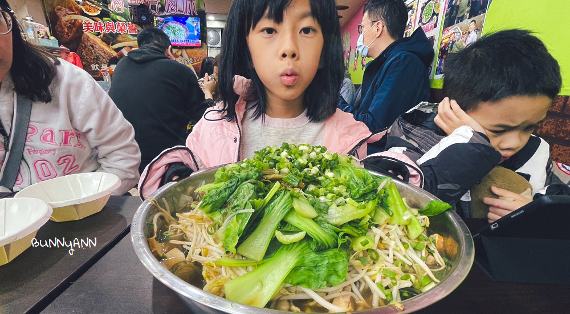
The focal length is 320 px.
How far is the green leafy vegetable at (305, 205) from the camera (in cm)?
32.2
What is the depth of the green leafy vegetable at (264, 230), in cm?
31.5
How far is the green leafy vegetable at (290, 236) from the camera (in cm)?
30.6
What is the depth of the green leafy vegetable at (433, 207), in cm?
36.1
